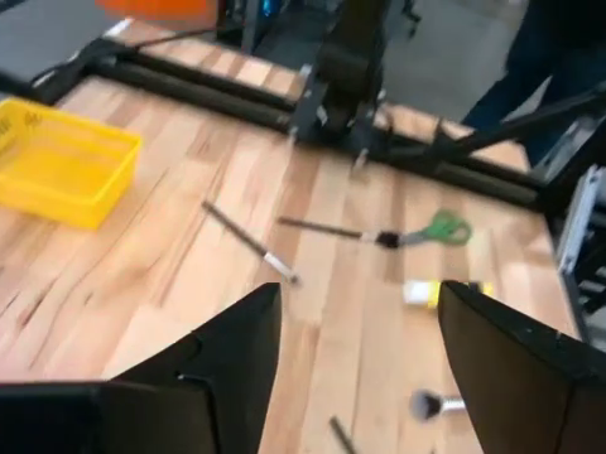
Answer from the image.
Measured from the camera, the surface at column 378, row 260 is 495mm away.
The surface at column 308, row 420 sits 358mm from the camera.
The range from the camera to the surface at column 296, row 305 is 433mm.
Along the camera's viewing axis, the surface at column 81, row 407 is 36mm out.
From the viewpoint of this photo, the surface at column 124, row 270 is 419mm away.
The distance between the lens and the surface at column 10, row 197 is 415mm.
